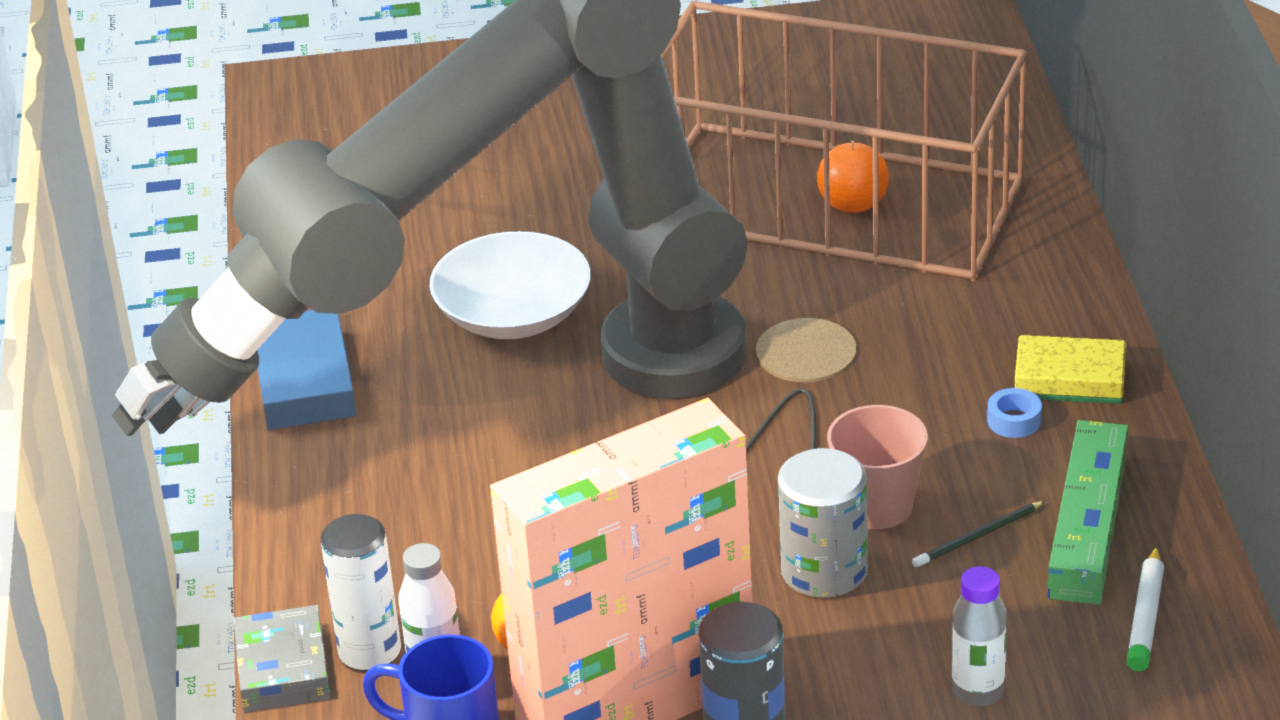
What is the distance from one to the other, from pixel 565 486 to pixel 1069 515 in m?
0.514

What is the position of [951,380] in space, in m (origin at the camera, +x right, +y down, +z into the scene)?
(0.287, 0.019, 2.830)

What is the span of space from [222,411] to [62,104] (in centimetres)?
94.2

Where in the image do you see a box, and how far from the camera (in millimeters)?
(1088, 513), 2615 millimeters

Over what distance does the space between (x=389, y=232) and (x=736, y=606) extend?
0.412m

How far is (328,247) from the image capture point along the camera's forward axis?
8.052 feet

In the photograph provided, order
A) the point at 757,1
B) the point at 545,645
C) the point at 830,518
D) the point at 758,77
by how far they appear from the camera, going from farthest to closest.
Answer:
1. the point at 757,1
2. the point at 758,77
3. the point at 830,518
4. the point at 545,645

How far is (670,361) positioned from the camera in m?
2.818

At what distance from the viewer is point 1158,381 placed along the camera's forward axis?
2812 millimetres

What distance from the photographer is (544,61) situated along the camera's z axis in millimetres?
2548

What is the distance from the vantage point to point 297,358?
2.857 m

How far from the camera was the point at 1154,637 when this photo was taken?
8.346 ft

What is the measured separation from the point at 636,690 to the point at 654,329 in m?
0.467

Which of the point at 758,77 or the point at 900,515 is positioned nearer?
the point at 900,515

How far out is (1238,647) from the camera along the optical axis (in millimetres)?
2529

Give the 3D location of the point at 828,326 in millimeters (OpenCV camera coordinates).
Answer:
(178, -32, 2898)

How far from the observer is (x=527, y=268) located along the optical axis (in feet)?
9.775

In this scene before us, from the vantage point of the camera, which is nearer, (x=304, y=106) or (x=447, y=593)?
(x=447, y=593)
